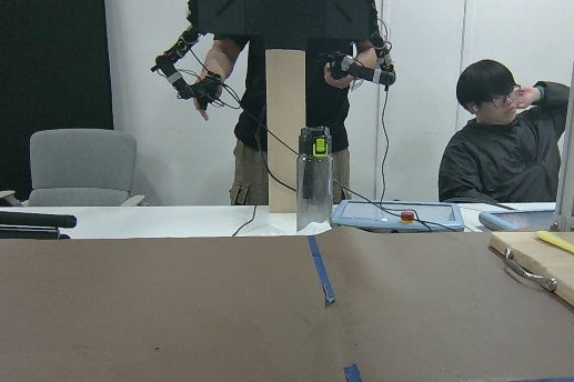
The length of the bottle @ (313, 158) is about 173 mm.
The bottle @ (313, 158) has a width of 65 mm.
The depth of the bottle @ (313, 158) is 938 mm.
